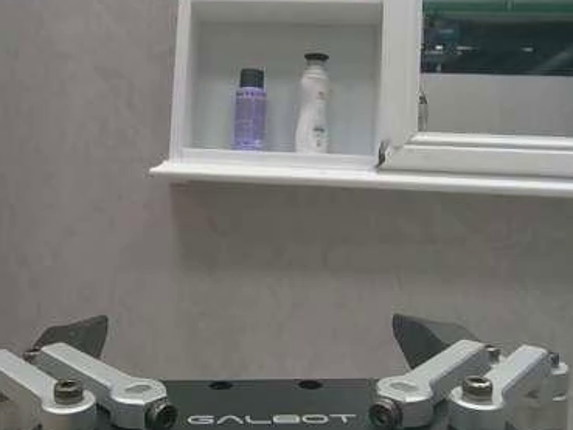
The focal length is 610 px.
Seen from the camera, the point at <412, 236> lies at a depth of 89.4cm.
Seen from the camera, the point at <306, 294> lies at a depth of 89.8cm.
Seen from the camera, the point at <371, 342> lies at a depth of 89.5cm.
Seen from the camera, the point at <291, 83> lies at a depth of 89.9cm.
